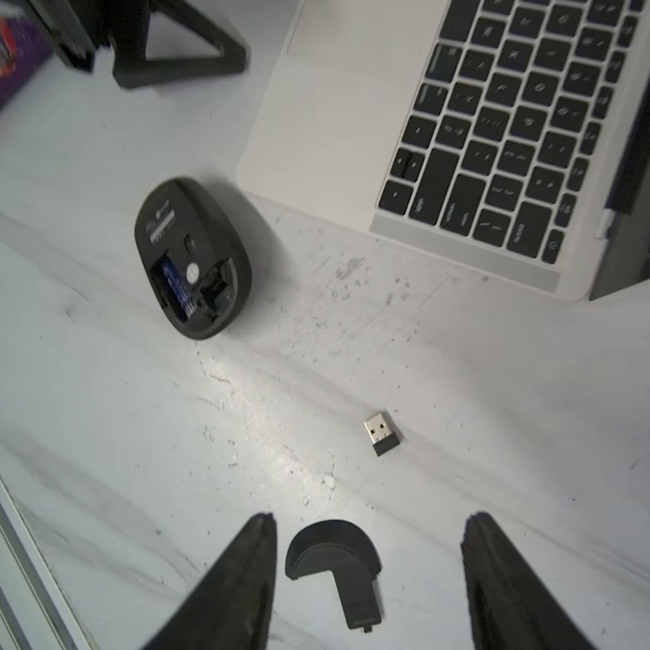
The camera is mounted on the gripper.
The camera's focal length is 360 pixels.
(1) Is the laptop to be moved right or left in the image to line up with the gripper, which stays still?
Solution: right
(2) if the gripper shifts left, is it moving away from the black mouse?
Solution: nope
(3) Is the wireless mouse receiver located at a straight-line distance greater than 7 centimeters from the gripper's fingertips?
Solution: yep
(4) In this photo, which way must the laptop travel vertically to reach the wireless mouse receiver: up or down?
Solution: down
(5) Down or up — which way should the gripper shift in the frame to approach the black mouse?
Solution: up
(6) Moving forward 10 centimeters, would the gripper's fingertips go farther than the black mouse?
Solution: nope
